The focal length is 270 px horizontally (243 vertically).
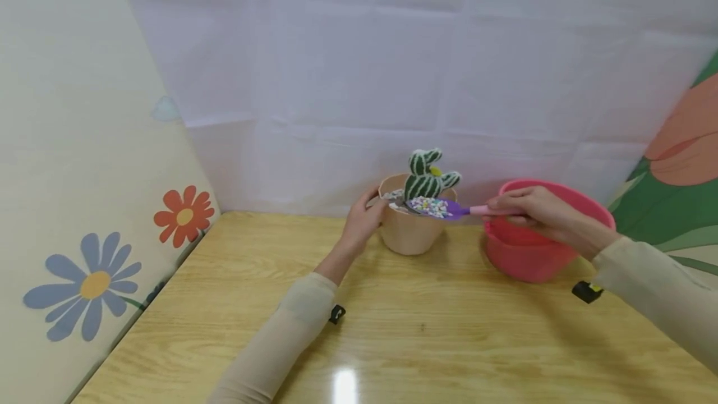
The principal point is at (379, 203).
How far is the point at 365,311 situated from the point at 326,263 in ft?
0.510

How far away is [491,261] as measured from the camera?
0.639 m

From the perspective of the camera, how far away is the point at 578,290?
0.407m

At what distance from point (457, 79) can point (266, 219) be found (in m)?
0.571

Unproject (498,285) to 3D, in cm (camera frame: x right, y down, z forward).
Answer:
(25.9, 19.8, 59.4)

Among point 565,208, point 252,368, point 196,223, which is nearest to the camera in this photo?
point 252,368

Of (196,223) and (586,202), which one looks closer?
(586,202)

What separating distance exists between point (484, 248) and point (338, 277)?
0.393 metres

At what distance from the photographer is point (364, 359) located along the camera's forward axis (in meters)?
0.446

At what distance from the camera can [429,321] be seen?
513mm

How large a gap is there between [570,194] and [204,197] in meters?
0.791

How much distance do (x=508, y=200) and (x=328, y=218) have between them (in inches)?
17.25

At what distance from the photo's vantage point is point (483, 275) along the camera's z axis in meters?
0.611

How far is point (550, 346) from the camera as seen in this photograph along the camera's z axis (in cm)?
48.7

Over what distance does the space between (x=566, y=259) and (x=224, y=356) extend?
61.2 cm

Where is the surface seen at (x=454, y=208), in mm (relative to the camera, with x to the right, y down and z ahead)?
(141, 13, 517)

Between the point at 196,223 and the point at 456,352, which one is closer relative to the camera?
the point at 456,352

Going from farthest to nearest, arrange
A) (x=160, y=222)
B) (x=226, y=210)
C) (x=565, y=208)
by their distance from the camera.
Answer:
(x=226, y=210), (x=160, y=222), (x=565, y=208)

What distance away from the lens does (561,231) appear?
16.31 inches

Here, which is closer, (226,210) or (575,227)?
(575,227)

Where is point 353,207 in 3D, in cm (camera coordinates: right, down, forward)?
(-5.0, 1.1, 52.1)

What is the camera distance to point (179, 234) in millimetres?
578

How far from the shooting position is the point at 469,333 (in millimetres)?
502
